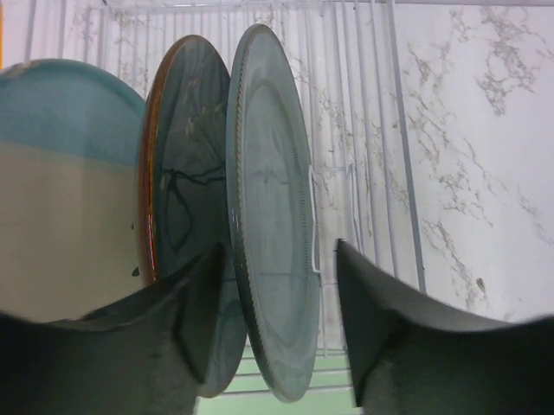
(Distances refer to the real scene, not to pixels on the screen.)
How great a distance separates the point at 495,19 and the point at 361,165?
241mm

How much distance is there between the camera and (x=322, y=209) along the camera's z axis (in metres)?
0.346

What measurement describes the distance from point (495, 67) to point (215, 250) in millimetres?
400

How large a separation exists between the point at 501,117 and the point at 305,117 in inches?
8.50

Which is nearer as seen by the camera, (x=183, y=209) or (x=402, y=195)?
(x=183, y=209)

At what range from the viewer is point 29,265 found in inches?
7.32

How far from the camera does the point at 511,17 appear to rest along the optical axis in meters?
0.388

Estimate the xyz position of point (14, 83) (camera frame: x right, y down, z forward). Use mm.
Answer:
(-140, -65, 175)

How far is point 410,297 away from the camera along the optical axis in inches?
3.36

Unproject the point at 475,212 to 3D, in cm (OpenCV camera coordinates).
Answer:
(20.0, 0.4, 34.9)

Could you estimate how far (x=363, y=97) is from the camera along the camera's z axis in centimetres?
36.8

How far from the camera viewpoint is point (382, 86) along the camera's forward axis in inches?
14.59

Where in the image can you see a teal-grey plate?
(273, 199)

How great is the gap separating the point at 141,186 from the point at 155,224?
1.5 cm

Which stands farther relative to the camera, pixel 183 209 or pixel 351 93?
pixel 351 93

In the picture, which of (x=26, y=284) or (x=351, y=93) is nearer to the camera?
(x=26, y=284)

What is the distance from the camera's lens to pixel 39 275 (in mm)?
191

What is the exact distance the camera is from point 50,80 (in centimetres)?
19.5
